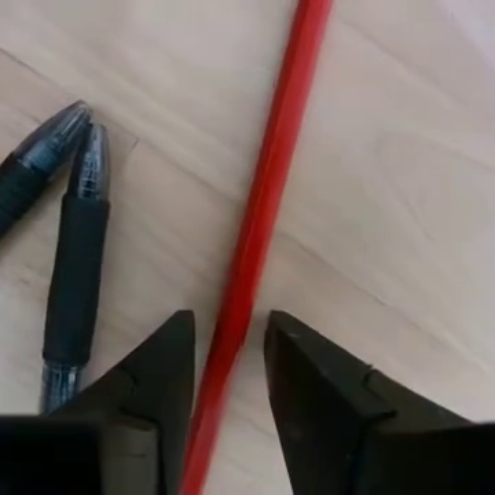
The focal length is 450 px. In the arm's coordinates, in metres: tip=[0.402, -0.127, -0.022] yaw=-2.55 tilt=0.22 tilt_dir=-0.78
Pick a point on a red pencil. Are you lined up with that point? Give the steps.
Red pencil: at (259, 233)
Going straight down, the gripper lands at: (232, 330)
Offset right in the picture ≈ 0.004 m
Offset up in the picture ≈ 0.026 m
Picture right, in the arm's axes = (cos(yaw), sin(yaw)) = (cos(-2.55), sin(-2.55)) = (-0.830, -0.558)
Picture up, in the arm's axes = (-sin(yaw), cos(yaw)) = (0.558, -0.830)
Move = offset right * picture right + offset up * picture up = 0.004 * (-0.830, -0.558) + 0.026 * (0.558, -0.830) = (0.011, -0.024) m
Target = tip + move = (0.402, -0.127) + (0.011, -0.024) = (0.413, -0.151) m
Distance to move = sqrt(0.011^2 + (-0.024)^2) = 0.026 m
Lined up (within 0.02 m)? 0.026 >= 0.02, so no
